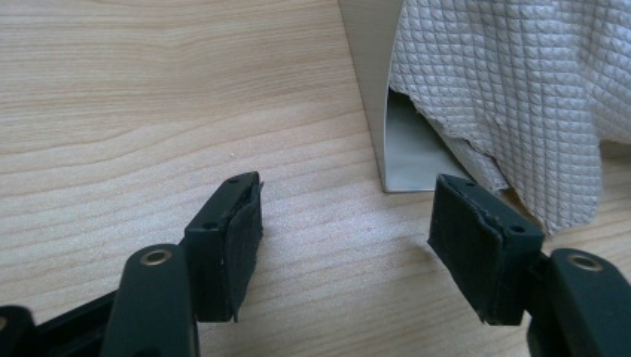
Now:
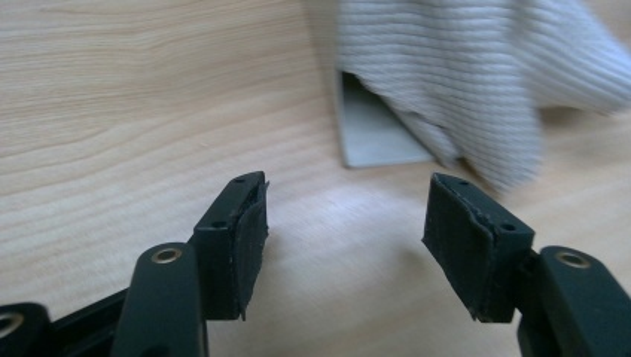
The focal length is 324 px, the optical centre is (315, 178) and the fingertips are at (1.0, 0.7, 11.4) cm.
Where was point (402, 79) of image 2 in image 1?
[455, 103]
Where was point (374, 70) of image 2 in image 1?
[428, 92]
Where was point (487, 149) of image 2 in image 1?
[536, 183]
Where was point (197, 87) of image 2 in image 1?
[227, 91]
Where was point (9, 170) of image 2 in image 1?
[25, 168]
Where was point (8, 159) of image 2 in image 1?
[24, 156]
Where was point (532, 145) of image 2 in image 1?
[590, 185]
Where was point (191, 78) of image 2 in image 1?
[221, 80]
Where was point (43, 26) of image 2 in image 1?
[70, 14]
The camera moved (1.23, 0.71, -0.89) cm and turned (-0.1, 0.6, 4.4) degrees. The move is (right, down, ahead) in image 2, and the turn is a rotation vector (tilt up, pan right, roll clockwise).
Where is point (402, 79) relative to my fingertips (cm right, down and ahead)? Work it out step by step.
In image 1: (455, 103)
Lens distortion: small
Without the rotation = (455, 103) rotated by (0.1, -0.6, -4.4) degrees = (445, 92)
Disparity in x = 445 - 402 = 43 px
Pixels from centre = 445 - 315 = 130 px
Depth = (focal length * move right - pixels from centre * move ahead) / disparity = (324 * 1.23 - 130 * (-0.89)) / 43 = (398.52 - (-115.7)) / 43 = 514.22 / 43 = 12.0 cm
Right of the camera = (x - centre x) * depth / focal length = (402 - 315) * 12.0 / 324 = 3.2 cm
Down from the camera = (y - centre y) * depth / focal length = (79 - 178) * 12.0 / 324 = -3.7 cm
From the fingertips = (right, down, depth) - fingertips = (3.2, -3.7, 12.0) - (1.0, 0.7, 11.4) = (2.2, -4.4, 0.6) cm
Would the fingertips close on that exact spot? no
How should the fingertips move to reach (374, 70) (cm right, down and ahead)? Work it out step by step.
In image 1: (428, 92)
Lens distortion: small
Without the rotation = (428, 92) rotated by (0.1, -0.6, -4.4) degrees = (417, 83)
Disparity in x = 417 - 374 = 43 px
Pixels from centre = 417 - 315 = 102 px
Depth = (focal length * move right - pixels from centre * move ahead) / disparity = (324 * 1.23 - 102 * (-0.89)) / 43 = (398.52 - (-90.78)) / 43 = 489.3 / 43 = 11.4 cm
Right of the camera = (x - centre x) * depth / focal length = (374 - 315) * 11.4 / 324 = 2.1 cm
Down from the camera = (y - centre y) * depth / focal length = (70 - 178) * 11.4 / 324 = -3.8 cm
From the fingertips = (right, down, depth) - fingertips = (2.1, -3.8, 11.4) - (1.0, 0.7, 11.4) = (1.1, -4.5, 0.0) cm
Would the fingertips close on that exact spot? no
